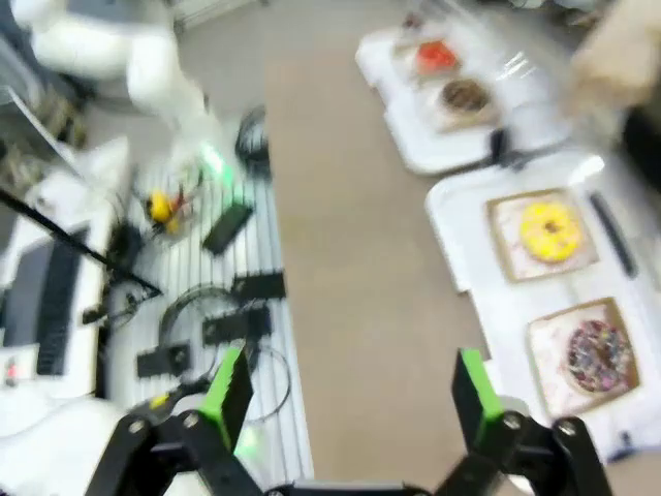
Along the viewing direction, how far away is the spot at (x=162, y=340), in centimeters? It's 72.6 cm away.
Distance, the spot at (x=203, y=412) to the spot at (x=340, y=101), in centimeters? Straight line: 73.8 cm.
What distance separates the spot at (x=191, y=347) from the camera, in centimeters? That's 72.1 cm.
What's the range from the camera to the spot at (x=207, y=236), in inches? Approximately 32.5 in.
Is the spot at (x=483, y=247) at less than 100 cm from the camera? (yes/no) yes
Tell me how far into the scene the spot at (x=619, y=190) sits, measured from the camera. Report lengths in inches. Maybe 19.1 in.
